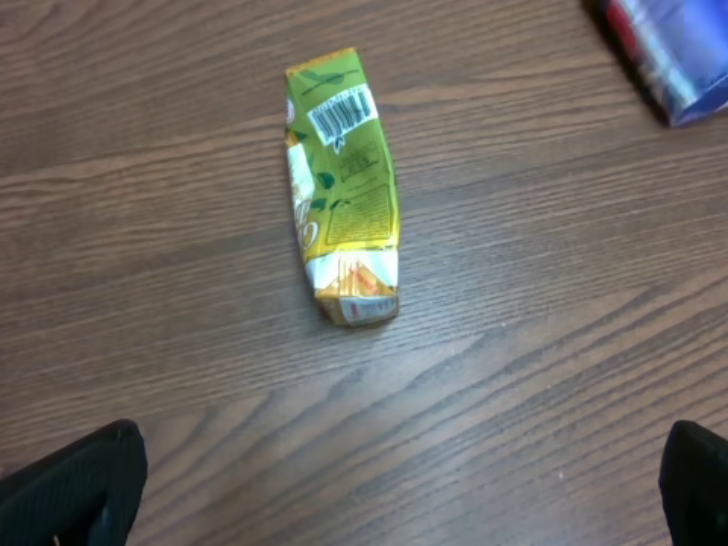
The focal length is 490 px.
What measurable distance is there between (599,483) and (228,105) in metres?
0.306

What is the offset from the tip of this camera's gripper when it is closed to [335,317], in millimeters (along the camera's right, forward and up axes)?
(-19, 150, 12)

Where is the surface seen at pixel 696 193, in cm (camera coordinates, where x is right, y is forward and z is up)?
(20.8, 29.3, 5.0)

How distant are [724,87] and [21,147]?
0.417 m

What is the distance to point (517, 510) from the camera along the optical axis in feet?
0.804

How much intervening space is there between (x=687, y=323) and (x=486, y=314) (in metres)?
0.118

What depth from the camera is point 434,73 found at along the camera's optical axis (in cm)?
31.9

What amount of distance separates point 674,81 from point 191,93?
29.5cm

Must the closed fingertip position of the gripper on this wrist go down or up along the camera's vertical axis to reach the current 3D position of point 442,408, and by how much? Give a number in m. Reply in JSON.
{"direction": "down", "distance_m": 0.038}

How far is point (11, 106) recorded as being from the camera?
31.5 centimetres

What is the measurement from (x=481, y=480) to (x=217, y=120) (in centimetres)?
25.9

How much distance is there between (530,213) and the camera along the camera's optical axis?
0.291 meters

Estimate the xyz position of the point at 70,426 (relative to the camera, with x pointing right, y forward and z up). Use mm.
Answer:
(-150, 260, -79)

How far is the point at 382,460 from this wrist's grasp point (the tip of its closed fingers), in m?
0.170

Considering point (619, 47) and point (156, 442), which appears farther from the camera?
point (619, 47)

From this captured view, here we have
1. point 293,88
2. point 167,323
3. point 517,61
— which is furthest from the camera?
point 517,61

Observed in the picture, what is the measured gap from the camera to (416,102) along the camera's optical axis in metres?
0.313

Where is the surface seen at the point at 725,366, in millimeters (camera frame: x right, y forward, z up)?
(204, 263, -53)

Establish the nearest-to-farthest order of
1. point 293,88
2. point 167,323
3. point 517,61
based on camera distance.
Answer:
point 293,88, point 167,323, point 517,61

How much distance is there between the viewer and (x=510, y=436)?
255mm

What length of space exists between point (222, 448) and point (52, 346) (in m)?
0.108

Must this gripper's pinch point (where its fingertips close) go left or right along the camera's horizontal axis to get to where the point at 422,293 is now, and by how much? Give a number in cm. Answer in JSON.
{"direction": "right", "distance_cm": 2.8}

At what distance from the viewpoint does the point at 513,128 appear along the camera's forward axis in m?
0.308

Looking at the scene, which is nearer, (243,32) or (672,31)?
(672,31)

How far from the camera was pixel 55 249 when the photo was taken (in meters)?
0.288

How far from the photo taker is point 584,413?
25.8 centimetres

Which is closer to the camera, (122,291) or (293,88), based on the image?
(293,88)
